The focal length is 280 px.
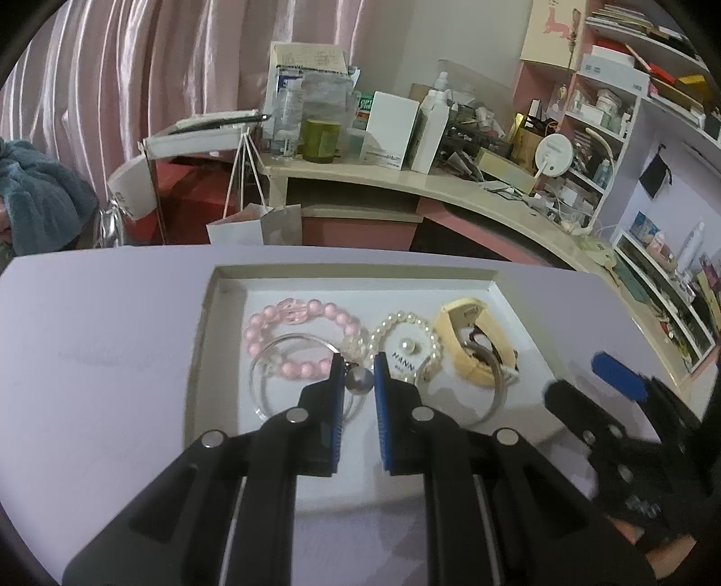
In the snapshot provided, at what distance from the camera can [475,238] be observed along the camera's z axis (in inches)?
24.95

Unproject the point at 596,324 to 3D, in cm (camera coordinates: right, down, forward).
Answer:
(37.3, 4.7, 31.4)

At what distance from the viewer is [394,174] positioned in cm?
61.3

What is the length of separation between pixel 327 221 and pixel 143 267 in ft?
1.47

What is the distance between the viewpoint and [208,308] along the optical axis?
185 mm

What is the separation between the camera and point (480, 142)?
2.643 feet

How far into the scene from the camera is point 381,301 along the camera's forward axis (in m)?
0.25

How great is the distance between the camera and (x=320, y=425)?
0.07 metres

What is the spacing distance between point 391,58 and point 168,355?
1.01 metres

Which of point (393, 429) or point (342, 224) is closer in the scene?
point (393, 429)

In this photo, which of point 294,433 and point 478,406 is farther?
point 478,406

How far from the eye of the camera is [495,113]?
822mm

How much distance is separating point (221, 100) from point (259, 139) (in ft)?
1.06

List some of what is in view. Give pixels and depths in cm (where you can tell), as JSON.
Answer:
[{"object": "dark round bead", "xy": [359, 380], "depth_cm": 12.2}, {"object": "pink bead bracelet", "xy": [271, 320]}]

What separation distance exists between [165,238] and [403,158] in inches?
23.64

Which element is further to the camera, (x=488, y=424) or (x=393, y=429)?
(x=488, y=424)

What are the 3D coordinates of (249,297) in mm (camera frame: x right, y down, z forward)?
(-94, 3, 224)

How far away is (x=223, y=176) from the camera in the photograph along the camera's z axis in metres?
0.57
